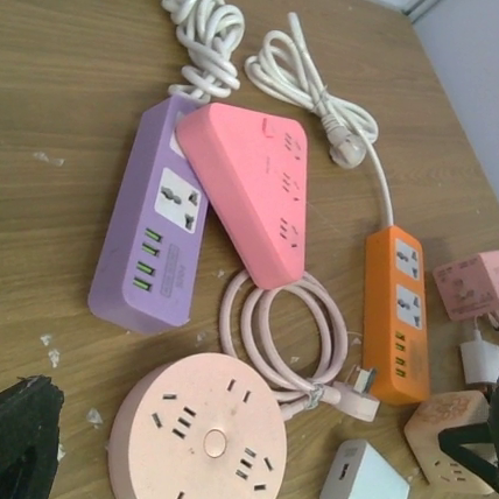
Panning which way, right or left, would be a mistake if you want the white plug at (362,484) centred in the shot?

left

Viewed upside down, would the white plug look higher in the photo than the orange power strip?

yes

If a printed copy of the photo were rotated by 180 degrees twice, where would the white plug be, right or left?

right

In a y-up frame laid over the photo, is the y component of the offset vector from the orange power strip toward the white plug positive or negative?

negative

